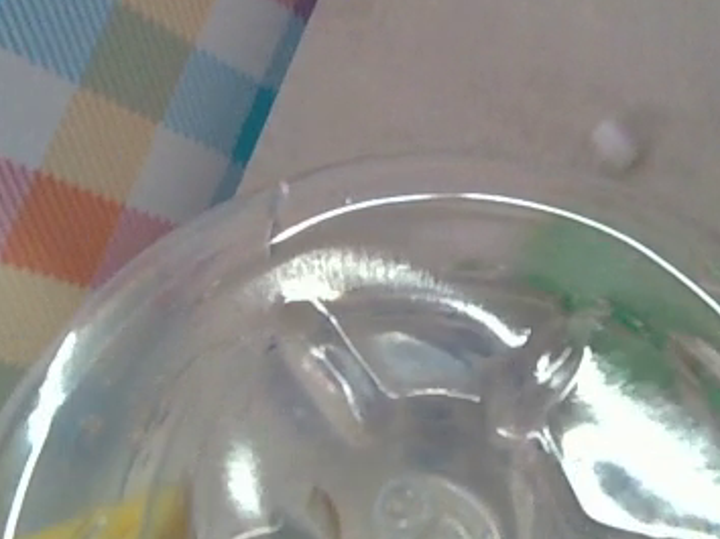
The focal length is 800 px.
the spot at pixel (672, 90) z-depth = 19.2in.
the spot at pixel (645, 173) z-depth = 19.1in.
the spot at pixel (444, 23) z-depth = 26.1in.
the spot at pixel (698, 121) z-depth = 18.4in.
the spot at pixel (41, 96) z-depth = 28.8in.
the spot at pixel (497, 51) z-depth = 24.0in.
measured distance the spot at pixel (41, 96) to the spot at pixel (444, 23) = 14.3in.
